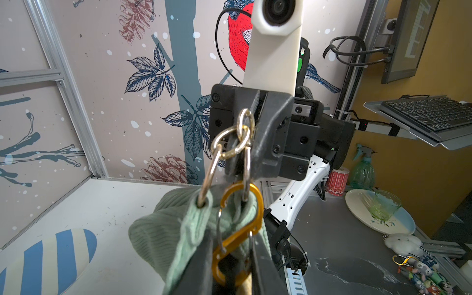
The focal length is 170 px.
What's the image-vertical offset of the orange clasp at (258,212) from the gripper's line in the wrist camera?
A: 2.6 centimetres down
B: 2.6 centimetres up
-> B
How far does the orange clasp at (258,212) lie from the point of view of this shot?
A: 11.3 centimetres
B: 3.7 centimetres
C: 5.4 centimetres
D: 7.8 centimetres
-> D
Do we move right or left to line up with the orange clasp at (258,212)?
A: right
B: left
-> A
